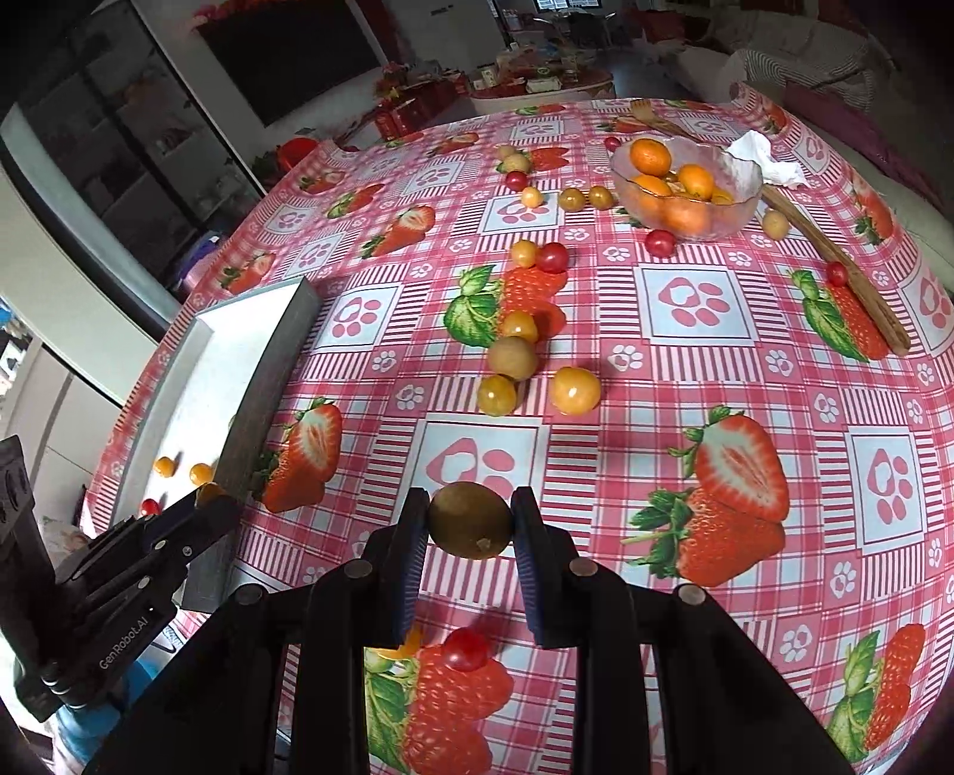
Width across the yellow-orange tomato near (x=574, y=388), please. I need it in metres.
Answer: 0.025 metres
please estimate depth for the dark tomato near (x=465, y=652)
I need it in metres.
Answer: 0.128 metres
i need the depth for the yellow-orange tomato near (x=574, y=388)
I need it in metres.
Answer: 0.167 metres
